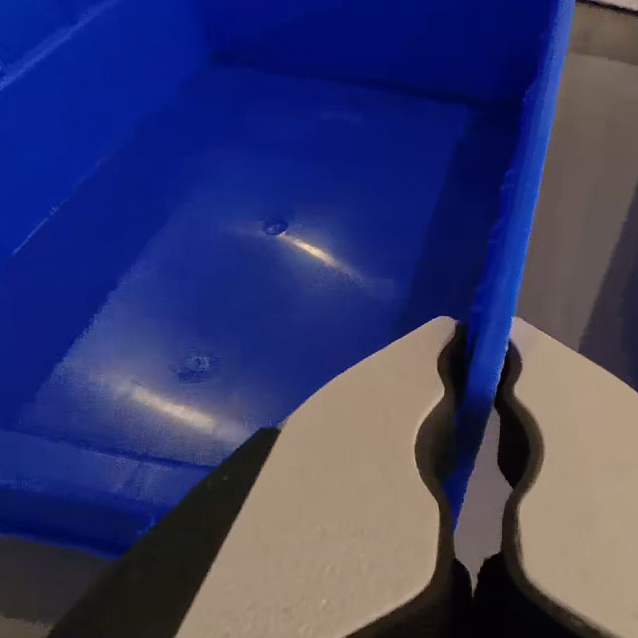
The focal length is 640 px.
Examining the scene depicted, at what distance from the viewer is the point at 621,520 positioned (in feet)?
0.235

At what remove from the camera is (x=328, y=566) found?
0.074m

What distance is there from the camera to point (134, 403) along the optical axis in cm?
23.2

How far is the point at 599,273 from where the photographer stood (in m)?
0.251

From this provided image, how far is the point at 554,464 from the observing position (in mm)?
83

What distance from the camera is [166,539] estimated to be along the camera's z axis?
82 mm

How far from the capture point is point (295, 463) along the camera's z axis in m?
0.091

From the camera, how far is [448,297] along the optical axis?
0.822ft
